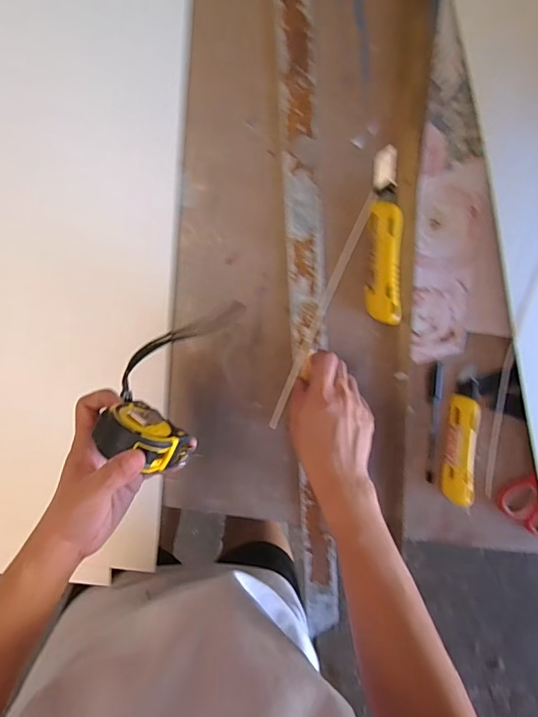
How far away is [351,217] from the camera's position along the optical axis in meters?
0.47

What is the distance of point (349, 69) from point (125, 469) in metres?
0.46

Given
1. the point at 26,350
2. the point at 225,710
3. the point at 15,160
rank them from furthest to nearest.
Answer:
1. the point at 26,350
2. the point at 15,160
3. the point at 225,710

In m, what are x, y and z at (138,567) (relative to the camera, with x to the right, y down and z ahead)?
(-0.165, 0.264, 0.546)

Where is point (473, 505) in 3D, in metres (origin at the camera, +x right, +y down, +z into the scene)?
(0.247, 0.178, 0.522)

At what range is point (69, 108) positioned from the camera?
0.70 meters

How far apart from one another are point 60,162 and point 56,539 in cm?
68.6

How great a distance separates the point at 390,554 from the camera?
38.6 cm

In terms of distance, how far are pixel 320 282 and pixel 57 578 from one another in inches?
14.82

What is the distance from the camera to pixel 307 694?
30.1 cm

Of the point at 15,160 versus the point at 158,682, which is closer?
the point at 158,682

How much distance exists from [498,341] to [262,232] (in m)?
0.29

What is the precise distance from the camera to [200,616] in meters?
0.37

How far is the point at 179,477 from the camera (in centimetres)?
53.5

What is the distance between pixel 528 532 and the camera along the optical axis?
0.52 meters

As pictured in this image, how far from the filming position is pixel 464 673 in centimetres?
144.0

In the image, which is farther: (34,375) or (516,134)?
(34,375)

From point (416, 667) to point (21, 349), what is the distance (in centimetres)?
89.2

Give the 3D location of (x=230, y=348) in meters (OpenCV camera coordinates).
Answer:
(-0.045, -0.012, 0.516)

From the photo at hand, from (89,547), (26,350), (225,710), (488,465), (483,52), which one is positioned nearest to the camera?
(225,710)

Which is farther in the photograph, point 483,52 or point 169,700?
point 483,52

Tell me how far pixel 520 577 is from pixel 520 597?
72 mm

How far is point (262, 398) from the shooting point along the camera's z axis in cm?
51.9
